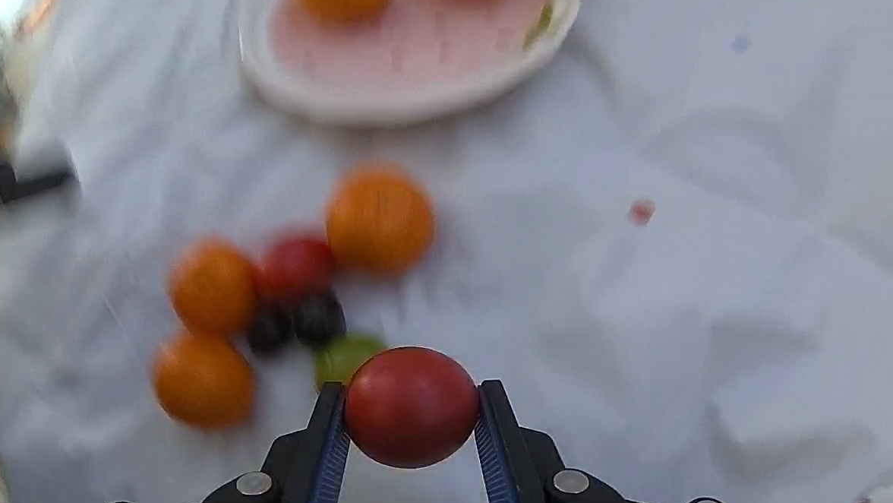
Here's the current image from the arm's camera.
To fit around the red tomato at pixel [411, 416], the fingers should spread three centimetres.
Of the red tomato at pixel [411, 416] and the counter at pixel [698, 304], the more remote from the camera is the counter.
Seen from the camera, the plate at pixel [409, 99] lies at a depth of twenty centimetres.
